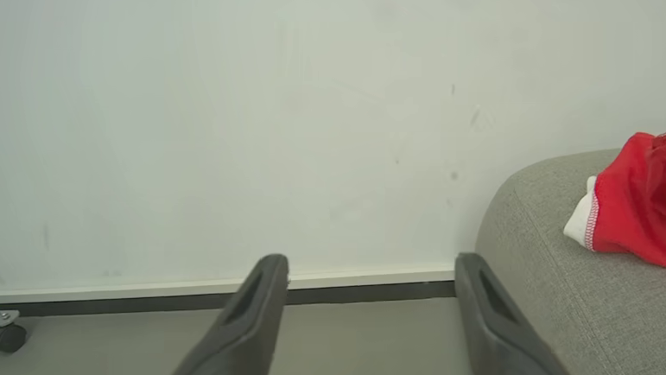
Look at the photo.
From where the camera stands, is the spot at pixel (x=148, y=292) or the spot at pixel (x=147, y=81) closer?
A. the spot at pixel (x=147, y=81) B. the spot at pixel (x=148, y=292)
A
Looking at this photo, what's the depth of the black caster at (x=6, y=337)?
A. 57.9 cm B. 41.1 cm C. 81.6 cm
C
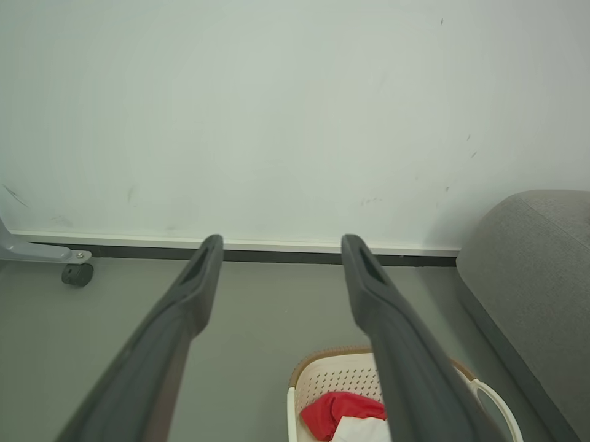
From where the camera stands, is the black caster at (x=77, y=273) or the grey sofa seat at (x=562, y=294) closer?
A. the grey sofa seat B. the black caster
A
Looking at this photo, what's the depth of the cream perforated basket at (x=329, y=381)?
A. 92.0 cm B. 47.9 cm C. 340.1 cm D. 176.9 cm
B
